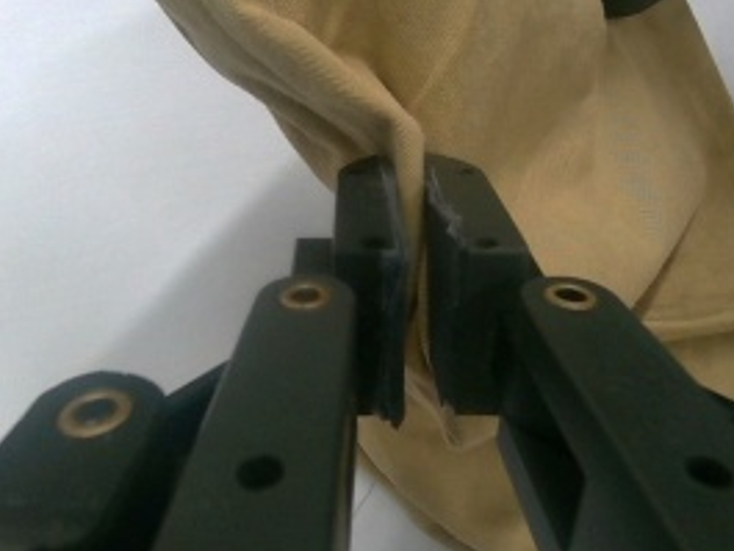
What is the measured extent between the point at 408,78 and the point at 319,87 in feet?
0.07

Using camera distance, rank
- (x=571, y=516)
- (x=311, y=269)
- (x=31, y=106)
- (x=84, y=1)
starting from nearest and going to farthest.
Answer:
(x=571, y=516), (x=311, y=269), (x=31, y=106), (x=84, y=1)

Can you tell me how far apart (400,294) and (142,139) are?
0.17 metres

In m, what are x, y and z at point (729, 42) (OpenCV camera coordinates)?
(0.176, -0.113, 0.289)

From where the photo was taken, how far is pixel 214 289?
0.19m

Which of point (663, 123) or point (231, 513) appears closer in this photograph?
point (231, 513)

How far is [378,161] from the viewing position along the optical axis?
0.350 ft

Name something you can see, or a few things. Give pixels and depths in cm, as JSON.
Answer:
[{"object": "tan cloth", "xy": [549, 112], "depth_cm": 14.6}]

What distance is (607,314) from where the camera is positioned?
2.85 inches

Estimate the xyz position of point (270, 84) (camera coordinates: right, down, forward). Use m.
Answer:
(-0.018, -0.035, 0.109)

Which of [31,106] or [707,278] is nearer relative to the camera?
[707,278]

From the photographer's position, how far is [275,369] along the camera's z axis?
0.06 m

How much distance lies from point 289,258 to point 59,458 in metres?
0.14

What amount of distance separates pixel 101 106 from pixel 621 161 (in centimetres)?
18.7

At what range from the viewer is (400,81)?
11.5 cm

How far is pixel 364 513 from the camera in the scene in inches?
6.10

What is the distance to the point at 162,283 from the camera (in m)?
0.19

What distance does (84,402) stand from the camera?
0.06 metres
